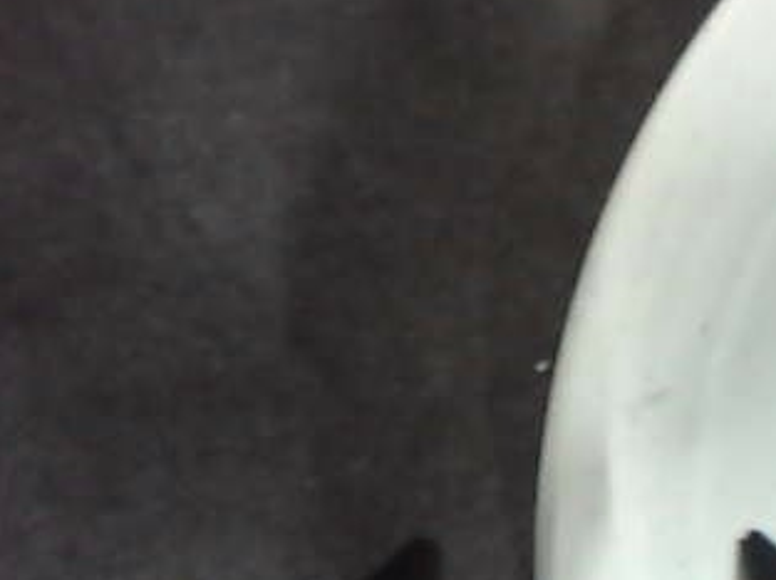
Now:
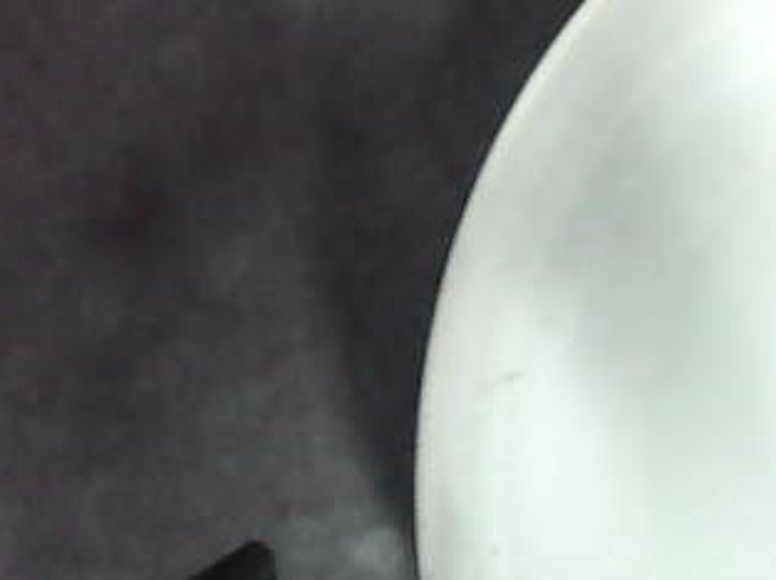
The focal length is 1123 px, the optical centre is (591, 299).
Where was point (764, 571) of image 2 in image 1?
out of view
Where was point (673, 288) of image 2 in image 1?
out of view
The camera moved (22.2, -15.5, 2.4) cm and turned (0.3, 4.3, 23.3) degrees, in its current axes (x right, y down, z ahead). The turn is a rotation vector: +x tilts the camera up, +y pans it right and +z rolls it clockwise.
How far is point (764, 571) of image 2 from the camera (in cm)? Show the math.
Match in image 1: out of view, so can't triangulate
Estimated depth: about 19.3 cm
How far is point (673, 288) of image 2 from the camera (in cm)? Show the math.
Match in image 1: out of view, so can't triangulate
Estimated depth: about 18.9 cm
